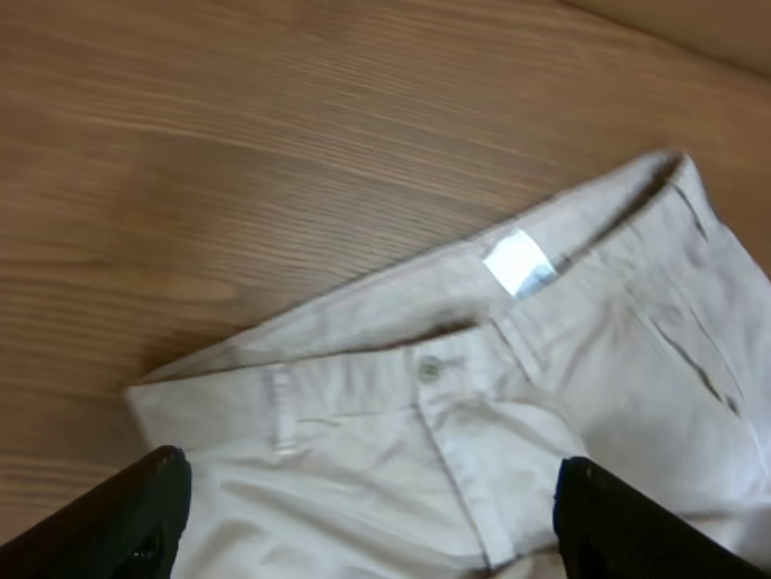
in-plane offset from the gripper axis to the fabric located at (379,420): 3 millimeters right and 153 millimeters down.
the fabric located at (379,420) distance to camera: 340 millimeters.
